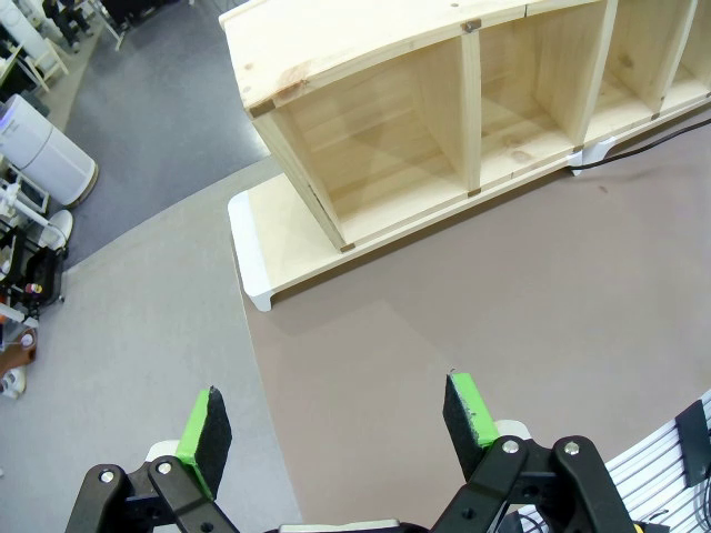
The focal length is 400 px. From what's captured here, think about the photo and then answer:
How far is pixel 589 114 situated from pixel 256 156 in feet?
5.796

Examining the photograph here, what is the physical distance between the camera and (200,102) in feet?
7.572

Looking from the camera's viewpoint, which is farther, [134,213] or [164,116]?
[164,116]

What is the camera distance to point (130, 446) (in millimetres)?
1510

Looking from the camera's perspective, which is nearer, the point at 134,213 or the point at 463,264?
the point at 463,264

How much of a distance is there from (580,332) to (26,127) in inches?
108.45

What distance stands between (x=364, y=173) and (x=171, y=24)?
3.754 m

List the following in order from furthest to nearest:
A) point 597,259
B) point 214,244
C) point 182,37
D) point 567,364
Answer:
point 182,37 → point 214,244 → point 597,259 → point 567,364

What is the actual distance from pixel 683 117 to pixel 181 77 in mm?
2970

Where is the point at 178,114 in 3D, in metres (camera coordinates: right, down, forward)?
(-1.155, -1.029, 2.320)

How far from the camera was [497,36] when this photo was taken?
1.557 feet

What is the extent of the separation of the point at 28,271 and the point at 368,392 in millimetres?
2457

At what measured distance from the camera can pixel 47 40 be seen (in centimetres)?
328.6

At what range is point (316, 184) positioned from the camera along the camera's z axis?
433 mm

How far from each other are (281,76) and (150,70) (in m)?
3.281

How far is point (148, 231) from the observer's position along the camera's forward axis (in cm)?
196.2

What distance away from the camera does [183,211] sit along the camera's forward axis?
6.387 ft

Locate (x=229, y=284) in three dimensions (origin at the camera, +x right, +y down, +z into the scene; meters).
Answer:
(-0.547, 0.054, 1.695)

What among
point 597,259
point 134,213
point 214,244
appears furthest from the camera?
point 134,213

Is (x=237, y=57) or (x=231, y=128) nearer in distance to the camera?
(x=237, y=57)

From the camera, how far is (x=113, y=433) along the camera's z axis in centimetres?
155.6

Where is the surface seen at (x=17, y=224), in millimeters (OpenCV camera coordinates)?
(-2264, -319, 2002)

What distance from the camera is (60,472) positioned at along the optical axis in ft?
5.051
